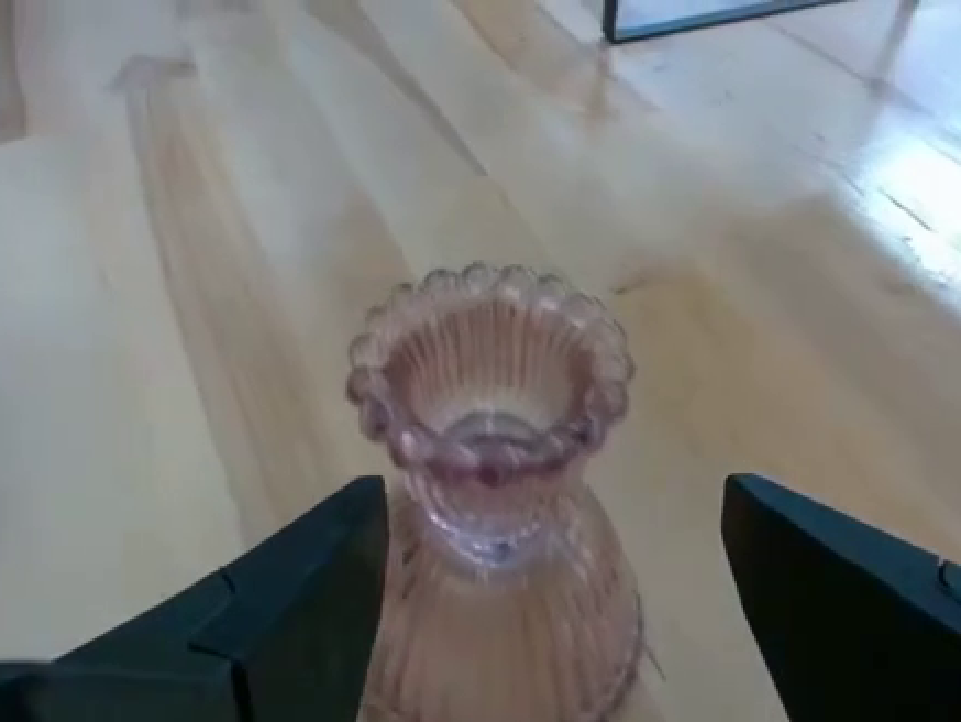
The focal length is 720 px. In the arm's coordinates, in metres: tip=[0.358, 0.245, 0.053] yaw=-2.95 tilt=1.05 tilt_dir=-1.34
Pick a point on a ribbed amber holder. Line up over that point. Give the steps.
Ribbed amber holder: pixel (491, 359)
Where the gripper would land: (573, 512)
Offset right in the picture ≈ -0.012 m
Offset up in the picture ≈ 0.019 m
Picture right, in the arm's axes = (cos(yaw), sin(yaw)) = (cos(-2.95), sin(-2.95)) = (-0.982, -0.190)
Picture up, in the arm's axes = (-sin(yaw), cos(yaw)) = (0.190, -0.982)
Move = offset right · picture right + offset up · picture up = -0.012 · (-0.982, -0.190) + 0.019 · (0.190, -0.982) = (0.015, -0.016) m
Target = tip + move = (0.358, 0.245) + (0.015, -0.016) = (0.373, 0.229) m
Distance to move = √(0.015² + (-0.016)²) = 0.022 m
Lined up before the move (within 0.02 m)? 0.022 ≥ 0.02, so no
